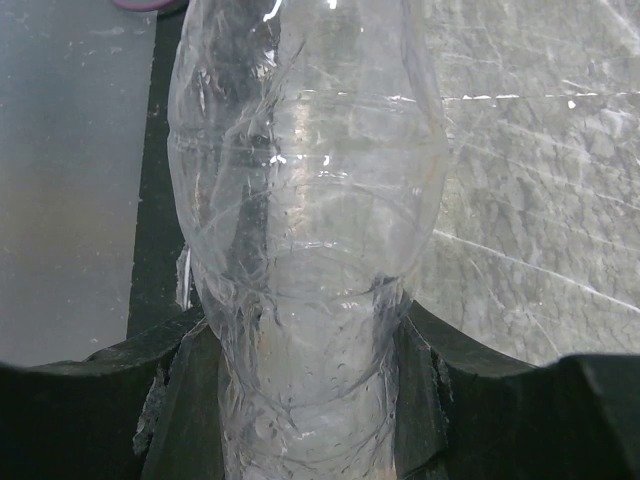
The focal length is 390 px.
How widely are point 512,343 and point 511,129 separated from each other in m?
0.17

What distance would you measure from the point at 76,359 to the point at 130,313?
0.204ft

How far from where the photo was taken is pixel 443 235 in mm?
318

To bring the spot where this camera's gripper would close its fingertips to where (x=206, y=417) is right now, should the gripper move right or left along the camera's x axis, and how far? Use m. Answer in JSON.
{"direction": "left", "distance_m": 0.027}

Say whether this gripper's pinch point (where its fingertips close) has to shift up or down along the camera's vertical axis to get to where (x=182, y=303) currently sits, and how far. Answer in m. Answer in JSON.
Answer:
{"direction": "down", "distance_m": 0.037}

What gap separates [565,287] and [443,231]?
0.332 ft

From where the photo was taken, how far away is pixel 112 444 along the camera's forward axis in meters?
0.06

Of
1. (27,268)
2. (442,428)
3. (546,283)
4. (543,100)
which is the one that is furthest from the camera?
(27,268)

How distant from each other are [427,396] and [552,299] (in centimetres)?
27.0

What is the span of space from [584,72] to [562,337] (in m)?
0.22

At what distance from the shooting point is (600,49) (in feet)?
1.07

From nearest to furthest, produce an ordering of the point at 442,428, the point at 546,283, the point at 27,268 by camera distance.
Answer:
the point at 442,428 < the point at 546,283 < the point at 27,268

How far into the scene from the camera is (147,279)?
0.34 metres

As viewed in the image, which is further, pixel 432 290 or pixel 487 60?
pixel 487 60

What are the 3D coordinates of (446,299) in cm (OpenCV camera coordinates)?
(9.4, 4.8, 31.0)

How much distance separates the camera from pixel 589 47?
328mm

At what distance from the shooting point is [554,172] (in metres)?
0.32

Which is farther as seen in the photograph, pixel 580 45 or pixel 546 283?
pixel 580 45

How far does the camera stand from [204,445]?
0.329ft

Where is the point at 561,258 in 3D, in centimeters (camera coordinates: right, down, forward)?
(18.3, 1.6, 30.4)

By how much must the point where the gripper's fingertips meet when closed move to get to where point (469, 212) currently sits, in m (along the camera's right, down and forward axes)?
(0.121, -0.039, 0.169)

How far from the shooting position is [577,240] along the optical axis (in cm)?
30.5

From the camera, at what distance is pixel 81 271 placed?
350mm

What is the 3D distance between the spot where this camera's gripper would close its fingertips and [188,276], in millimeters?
219

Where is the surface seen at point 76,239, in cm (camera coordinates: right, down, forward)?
(-22.9, 0.1, 35.6)

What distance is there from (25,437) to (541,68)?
0.40 meters

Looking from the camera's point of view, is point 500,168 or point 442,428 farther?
point 500,168
